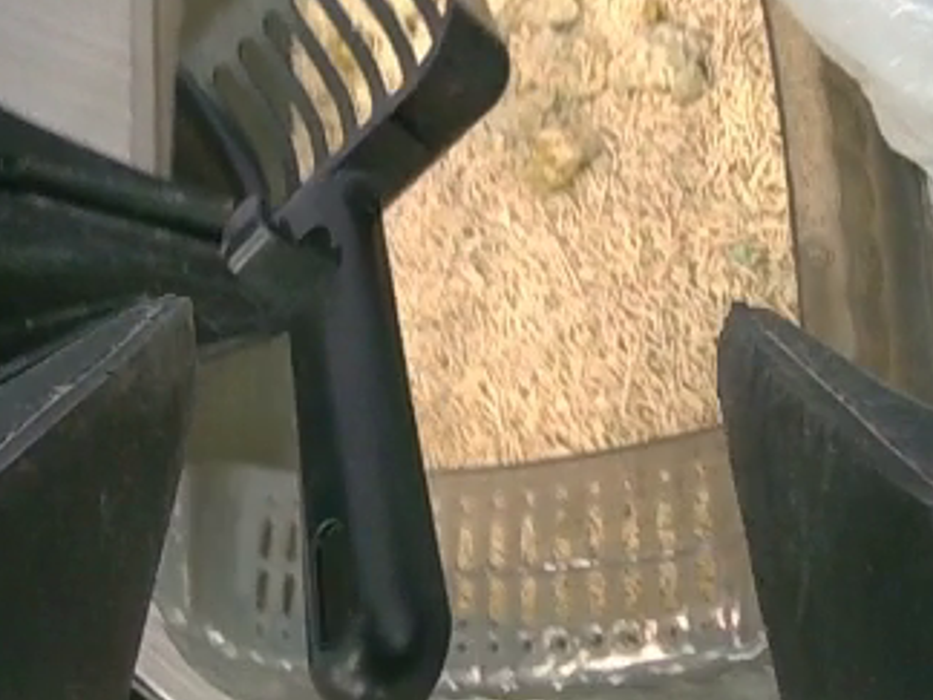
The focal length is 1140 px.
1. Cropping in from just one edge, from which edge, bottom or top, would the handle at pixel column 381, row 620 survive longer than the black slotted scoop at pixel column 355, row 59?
top
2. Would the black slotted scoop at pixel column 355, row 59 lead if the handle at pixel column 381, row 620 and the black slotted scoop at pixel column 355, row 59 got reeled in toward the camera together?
no
